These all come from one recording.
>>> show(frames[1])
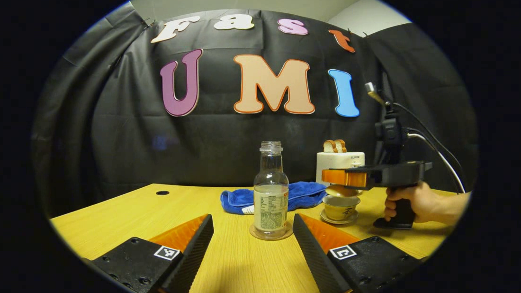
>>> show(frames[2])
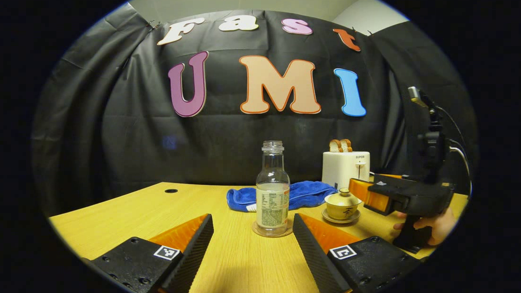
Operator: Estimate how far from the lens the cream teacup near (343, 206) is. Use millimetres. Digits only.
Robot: 260
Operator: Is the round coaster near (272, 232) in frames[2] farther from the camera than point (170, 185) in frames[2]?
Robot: nope
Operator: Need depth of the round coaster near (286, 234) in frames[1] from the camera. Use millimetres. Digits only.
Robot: 263
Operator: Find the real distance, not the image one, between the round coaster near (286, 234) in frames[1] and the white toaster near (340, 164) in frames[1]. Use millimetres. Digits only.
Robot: 329
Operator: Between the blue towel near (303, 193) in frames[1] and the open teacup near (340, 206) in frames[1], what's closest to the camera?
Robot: open teacup
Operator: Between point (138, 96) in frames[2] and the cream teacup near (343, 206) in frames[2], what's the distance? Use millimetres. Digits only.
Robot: 1034
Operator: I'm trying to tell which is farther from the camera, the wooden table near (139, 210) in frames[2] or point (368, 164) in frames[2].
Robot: point (368, 164) in frames[2]
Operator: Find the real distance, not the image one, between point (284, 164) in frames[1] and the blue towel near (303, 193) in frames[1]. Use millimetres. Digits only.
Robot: 211
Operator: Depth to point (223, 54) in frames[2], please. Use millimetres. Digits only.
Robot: 616
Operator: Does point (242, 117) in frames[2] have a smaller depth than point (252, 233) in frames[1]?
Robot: nope
